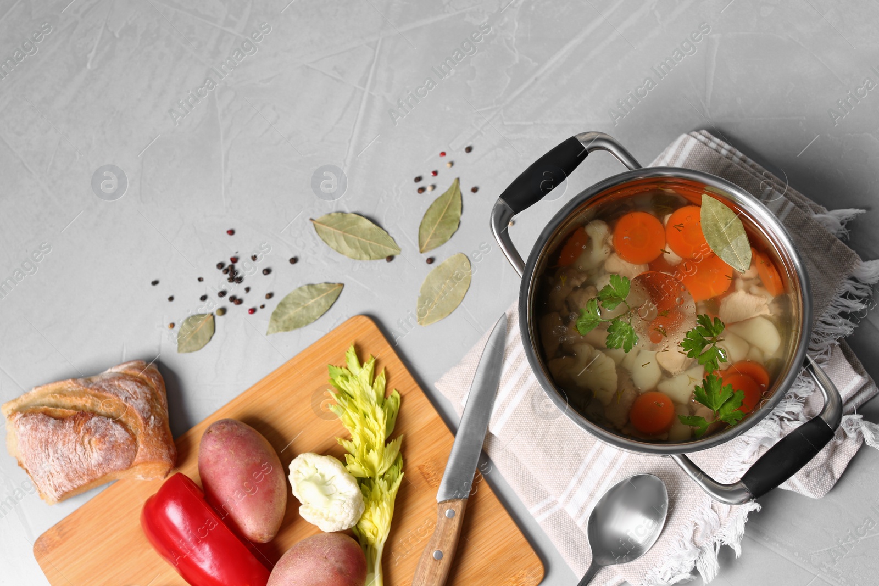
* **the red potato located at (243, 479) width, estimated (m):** 0.068
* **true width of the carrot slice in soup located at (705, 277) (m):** 0.037
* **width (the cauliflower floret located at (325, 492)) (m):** 0.054
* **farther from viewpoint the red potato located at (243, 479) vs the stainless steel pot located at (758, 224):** red potato
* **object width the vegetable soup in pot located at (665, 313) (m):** 0.176
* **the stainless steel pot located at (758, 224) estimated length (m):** 0.270
